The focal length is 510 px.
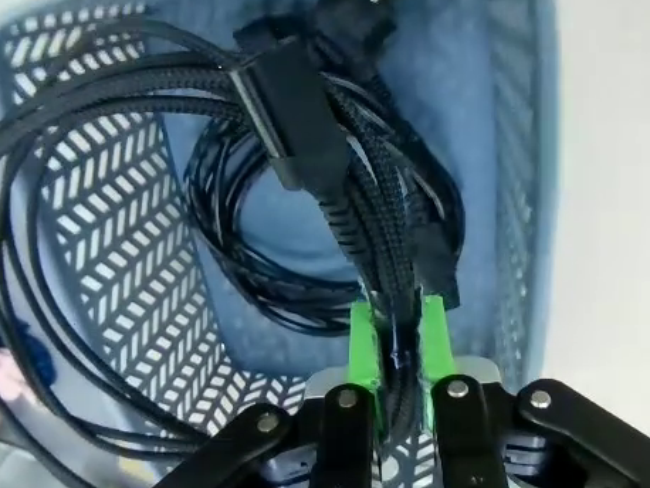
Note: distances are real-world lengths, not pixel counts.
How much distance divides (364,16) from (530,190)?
4.53 inches

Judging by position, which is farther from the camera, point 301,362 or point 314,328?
point 301,362

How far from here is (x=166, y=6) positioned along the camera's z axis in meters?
0.271

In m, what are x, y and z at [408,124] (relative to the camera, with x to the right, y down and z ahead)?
(0.044, -0.063, 0.263)

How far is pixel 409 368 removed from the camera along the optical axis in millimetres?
142

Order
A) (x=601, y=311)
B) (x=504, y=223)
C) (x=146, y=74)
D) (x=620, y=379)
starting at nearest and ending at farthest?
(x=146, y=74), (x=504, y=223), (x=601, y=311), (x=620, y=379)

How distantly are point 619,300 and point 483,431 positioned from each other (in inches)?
10.49

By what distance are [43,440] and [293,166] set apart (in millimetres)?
3099

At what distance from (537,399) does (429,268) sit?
147mm

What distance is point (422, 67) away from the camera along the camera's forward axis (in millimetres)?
259

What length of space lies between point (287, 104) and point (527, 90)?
0.099 m

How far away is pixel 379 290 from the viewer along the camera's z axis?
13.4 cm

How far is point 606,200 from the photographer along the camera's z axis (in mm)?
273

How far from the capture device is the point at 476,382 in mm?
107

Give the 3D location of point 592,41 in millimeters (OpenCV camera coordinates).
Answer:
(142, -105, 232)

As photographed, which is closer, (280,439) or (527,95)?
(280,439)

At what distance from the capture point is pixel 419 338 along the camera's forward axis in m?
0.134

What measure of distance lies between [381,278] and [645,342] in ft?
0.937

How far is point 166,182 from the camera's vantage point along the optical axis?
31.9 centimetres

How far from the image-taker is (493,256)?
0.304m

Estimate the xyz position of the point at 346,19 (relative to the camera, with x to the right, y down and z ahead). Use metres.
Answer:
(0.010, -0.104, 0.223)

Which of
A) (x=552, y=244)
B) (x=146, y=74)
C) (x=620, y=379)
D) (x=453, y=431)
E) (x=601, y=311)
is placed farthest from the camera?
(x=620, y=379)

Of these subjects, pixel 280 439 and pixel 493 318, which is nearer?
pixel 280 439
